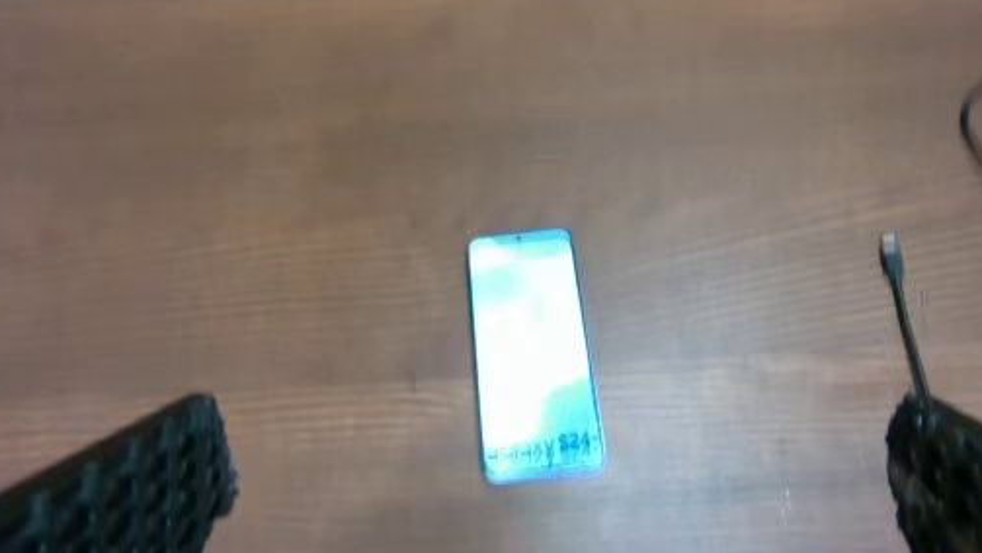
Query: I'd like to know the width of the phone located at <543, 442>.
1: 119 millimetres
2: 74 millimetres
Result: 2
Query: Longest side of the phone located at <543, 442> — how long?
1: 300 millimetres
2: 161 millimetres
Result: 2
Query: What's the z-distance of the phone located at <543, 442> from the camera?
1: 236 millimetres
2: 142 millimetres
3: 86 millimetres
4: 392 millimetres
Result: 4
